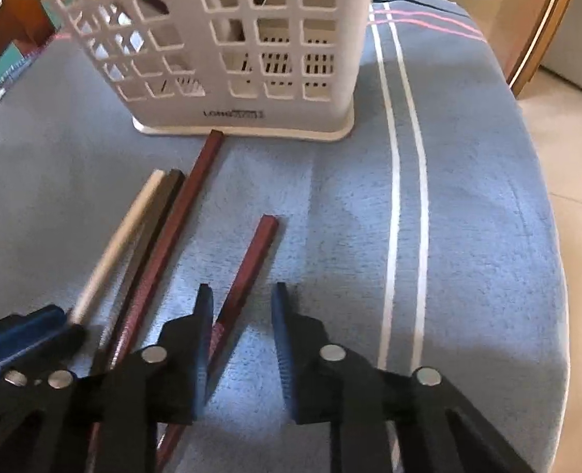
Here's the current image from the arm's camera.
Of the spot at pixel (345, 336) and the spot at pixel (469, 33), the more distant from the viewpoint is the spot at pixel (469, 33).
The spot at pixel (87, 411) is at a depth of 60 mm.
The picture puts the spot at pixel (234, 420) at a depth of 115 mm.
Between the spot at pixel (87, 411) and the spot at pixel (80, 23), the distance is 148 mm.
